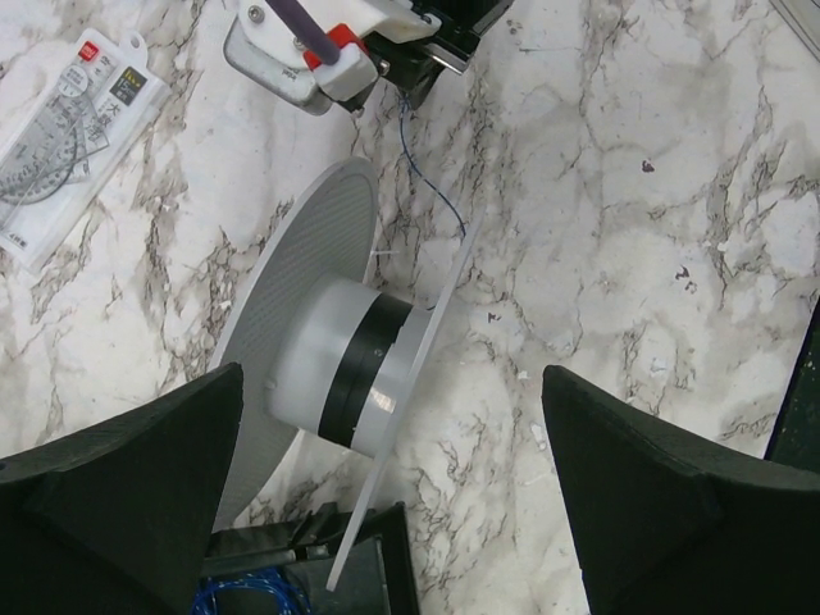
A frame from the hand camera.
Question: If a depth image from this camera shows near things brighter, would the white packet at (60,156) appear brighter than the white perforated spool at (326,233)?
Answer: No

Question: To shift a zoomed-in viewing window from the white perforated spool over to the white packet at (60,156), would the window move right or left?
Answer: Left

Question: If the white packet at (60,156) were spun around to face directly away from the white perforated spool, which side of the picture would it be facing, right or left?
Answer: Left

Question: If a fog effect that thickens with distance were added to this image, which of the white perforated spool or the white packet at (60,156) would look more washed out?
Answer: The white packet

